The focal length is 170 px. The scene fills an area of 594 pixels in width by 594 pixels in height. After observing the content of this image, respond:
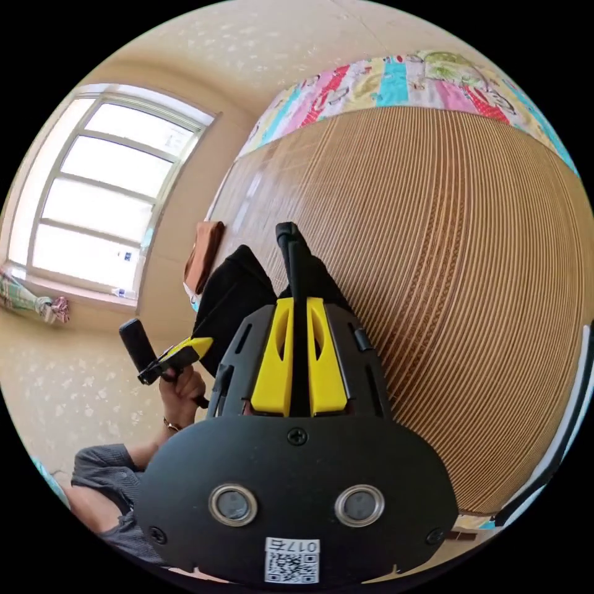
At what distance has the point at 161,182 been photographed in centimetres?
98.7

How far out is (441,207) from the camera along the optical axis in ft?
0.67

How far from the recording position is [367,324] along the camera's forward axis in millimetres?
280

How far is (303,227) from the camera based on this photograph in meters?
0.40
